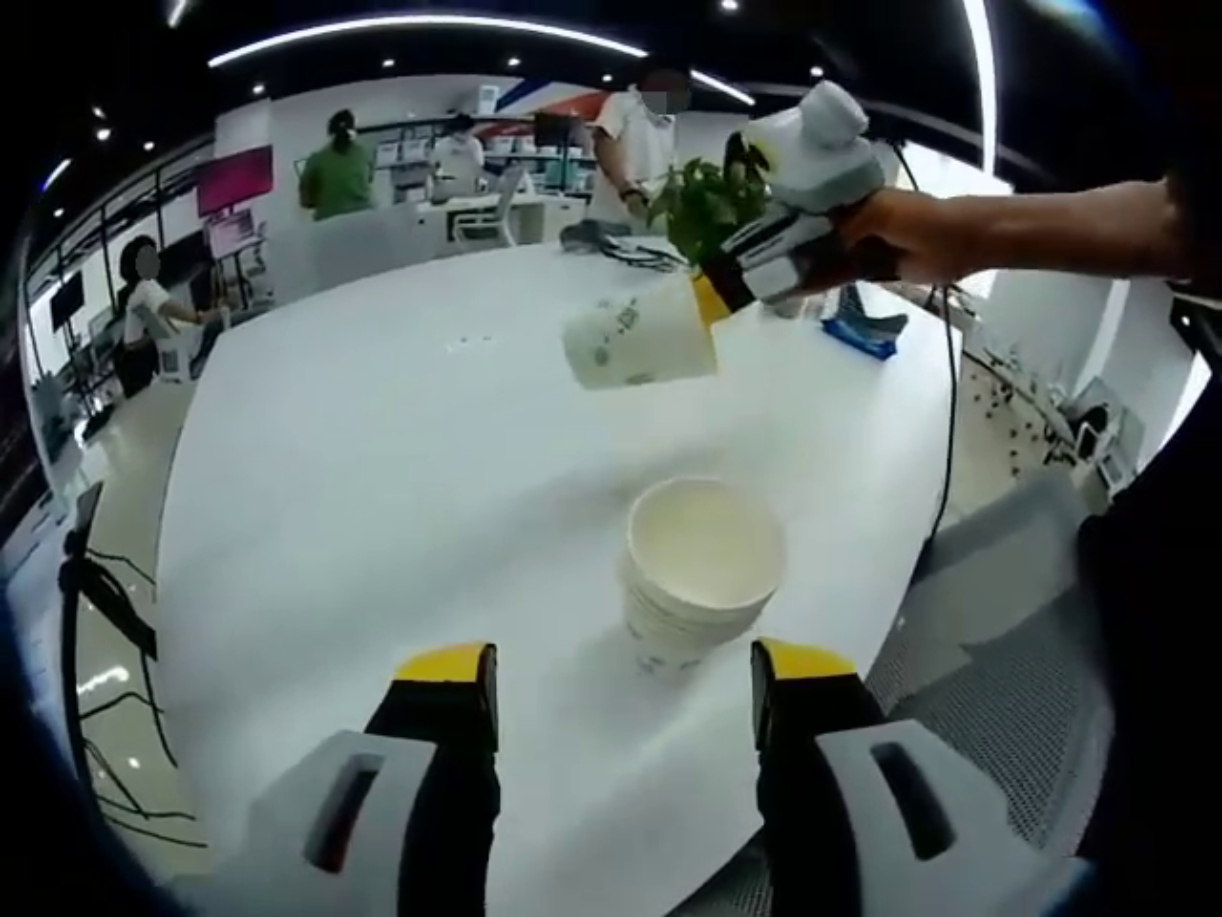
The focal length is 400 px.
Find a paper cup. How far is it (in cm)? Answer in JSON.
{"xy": [642, 339], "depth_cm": 23.2}
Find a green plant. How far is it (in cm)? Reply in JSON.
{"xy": [707, 205], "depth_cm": 69.2}
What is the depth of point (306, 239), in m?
0.66
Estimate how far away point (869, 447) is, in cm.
45.1
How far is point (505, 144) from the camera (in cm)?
386.3
